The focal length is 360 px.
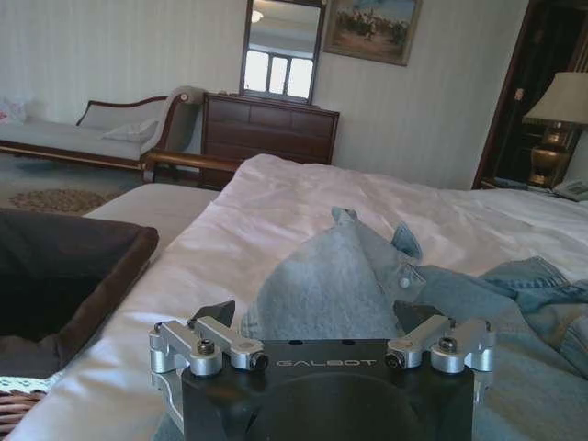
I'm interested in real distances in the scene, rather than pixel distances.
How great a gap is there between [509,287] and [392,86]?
331.5 cm

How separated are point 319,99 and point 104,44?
2071 mm

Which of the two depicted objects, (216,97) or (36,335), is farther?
(216,97)

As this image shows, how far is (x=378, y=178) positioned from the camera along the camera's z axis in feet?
5.30

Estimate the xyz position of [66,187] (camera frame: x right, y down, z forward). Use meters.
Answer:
(-1.811, -0.298, 2.845)

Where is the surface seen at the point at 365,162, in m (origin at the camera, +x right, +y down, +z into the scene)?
(0.717, -0.651, 3.723)

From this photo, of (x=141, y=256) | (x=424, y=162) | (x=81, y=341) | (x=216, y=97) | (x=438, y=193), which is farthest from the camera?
(x=424, y=162)

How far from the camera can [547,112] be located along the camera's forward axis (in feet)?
7.51

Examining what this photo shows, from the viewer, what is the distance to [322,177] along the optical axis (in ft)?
4.70

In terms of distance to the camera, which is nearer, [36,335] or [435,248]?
[36,335]

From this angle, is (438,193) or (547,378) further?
(438,193)

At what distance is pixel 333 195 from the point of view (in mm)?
1160

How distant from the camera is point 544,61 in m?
3.25

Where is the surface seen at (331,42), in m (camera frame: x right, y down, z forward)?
(0.334, -1.704, 3.356)

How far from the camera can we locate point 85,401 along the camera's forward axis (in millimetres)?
288

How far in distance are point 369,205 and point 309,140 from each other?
2.21m

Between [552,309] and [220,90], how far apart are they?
3455 mm

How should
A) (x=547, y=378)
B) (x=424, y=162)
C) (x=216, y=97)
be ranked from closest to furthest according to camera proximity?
(x=547, y=378), (x=216, y=97), (x=424, y=162)

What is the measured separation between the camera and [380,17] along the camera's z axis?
329.4 centimetres

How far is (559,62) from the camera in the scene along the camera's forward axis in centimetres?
322.0

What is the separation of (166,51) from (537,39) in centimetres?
338.5

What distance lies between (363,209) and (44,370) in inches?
32.81

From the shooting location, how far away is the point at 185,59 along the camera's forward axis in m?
3.39
